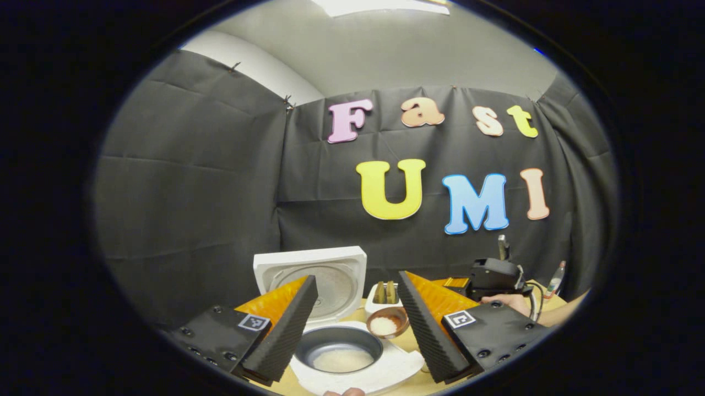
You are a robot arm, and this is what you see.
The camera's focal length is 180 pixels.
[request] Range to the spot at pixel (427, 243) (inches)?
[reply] That's 32.2 in.
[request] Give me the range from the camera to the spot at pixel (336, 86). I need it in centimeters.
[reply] Somewhere near 215.3 cm.
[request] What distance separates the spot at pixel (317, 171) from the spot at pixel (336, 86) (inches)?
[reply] Approximately 83.0 in.
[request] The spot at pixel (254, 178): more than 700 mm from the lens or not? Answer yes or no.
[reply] yes
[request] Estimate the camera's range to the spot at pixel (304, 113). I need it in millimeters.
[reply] That's 1142 mm.
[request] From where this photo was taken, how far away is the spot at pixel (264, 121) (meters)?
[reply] Around 0.952 m.
